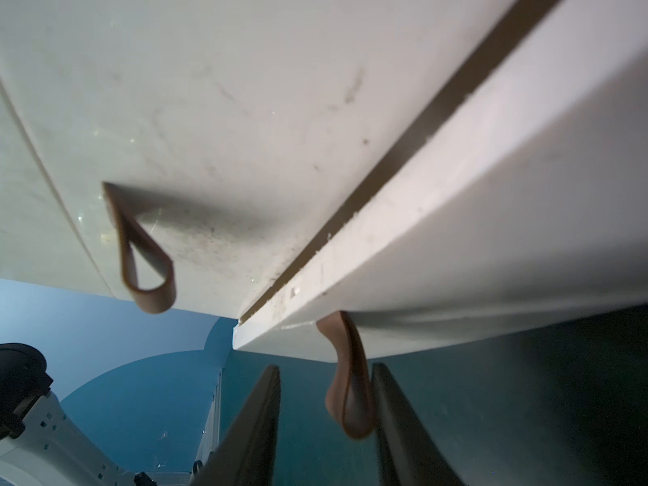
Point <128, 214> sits 7.1 cm from the camera.
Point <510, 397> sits 9.4 cm from the camera.
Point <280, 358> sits 31.2 cm from the camera.
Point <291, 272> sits 11.7 cm from the camera.
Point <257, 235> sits 9.3 cm from the camera.
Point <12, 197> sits 7.7 cm from the camera.
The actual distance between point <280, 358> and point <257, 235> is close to 25.2 cm.
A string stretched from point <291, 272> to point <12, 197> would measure 9.1 cm.
